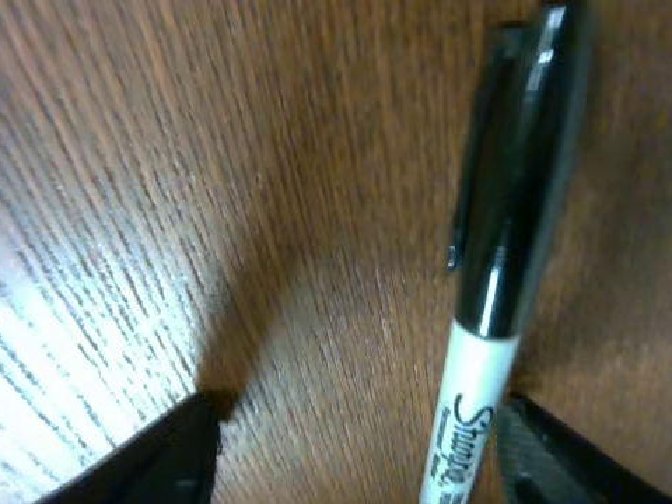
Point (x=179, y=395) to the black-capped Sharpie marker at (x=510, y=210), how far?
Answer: Approximately 79 mm.
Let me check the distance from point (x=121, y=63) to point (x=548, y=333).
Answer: Approximately 93 mm.
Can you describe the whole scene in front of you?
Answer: A Sharpie marker with a black cap and a white barrel lies on a dark brown wood-grain surface, towards the right of my view. My two dark, blurry gripper fingers show at the bottom edge, and bright light reflects off the surface at the lower left.
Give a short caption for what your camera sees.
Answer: Sharpie marker on a wood-grain surface
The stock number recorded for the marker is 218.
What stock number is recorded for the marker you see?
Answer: 218
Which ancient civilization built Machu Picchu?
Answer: Machu Picchu was built by the Inca.
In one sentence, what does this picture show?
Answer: It shows a black-capped Sharpie marker on a brown wood-grain surface, with the tips of my dark gripper fingers at the bottom of the view.
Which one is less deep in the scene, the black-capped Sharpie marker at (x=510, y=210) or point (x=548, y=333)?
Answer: The black-capped Sharpie marker at (x=510, y=210).
